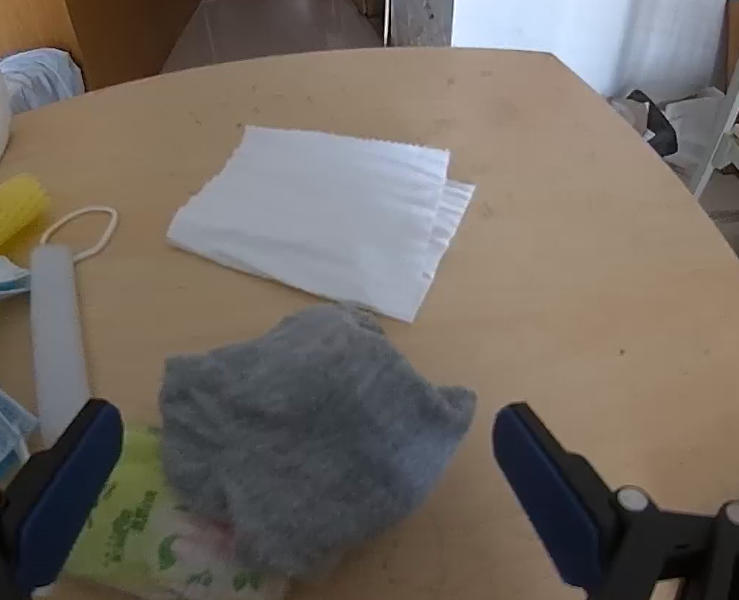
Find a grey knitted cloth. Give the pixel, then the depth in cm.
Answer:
(307, 451), 10.2 cm

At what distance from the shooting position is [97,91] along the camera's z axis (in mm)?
310

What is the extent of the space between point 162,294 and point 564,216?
0.653 feet

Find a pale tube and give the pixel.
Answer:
(59, 335)

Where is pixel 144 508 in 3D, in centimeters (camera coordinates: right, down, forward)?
(-6.3, 6.2, 10.7)

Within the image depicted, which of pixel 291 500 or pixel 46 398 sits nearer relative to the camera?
pixel 291 500

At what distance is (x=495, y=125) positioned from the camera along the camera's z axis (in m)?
0.266

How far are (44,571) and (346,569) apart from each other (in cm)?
8.7

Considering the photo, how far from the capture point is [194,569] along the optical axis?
9.9 centimetres

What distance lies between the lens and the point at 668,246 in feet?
0.676

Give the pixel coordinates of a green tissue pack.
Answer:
[161,545]

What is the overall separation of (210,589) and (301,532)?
35 mm

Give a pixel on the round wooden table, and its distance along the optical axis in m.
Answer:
(597, 233), 0.208 m

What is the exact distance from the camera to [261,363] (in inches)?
4.41

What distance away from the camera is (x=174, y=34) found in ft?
7.280

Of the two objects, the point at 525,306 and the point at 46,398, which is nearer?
the point at 46,398

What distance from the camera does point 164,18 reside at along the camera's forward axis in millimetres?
2017

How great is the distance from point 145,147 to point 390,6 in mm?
2113

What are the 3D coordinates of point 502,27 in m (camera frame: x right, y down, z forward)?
(0.486, -0.906, 1.266)

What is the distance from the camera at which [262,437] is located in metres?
0.107
